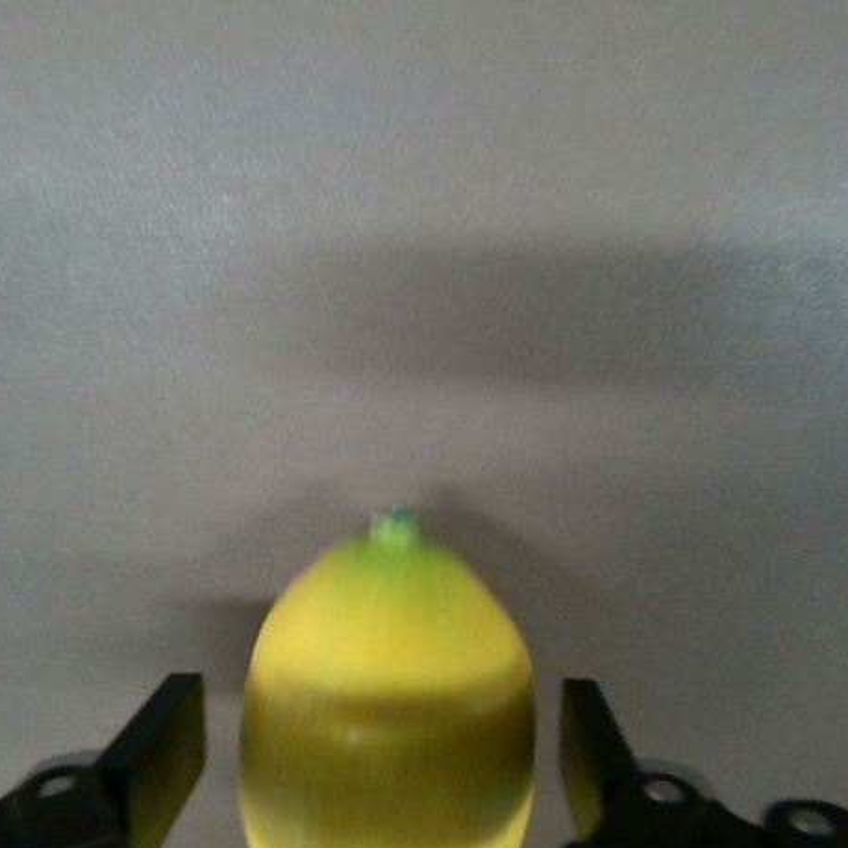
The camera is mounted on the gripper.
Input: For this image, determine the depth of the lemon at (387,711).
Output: From where the picture was taken, the lemon at (387,711) is about 127 mm away.
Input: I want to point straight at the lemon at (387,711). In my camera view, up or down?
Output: Aiming the end effector at the lemon at (387,711) requires, in the camera image, a move up.
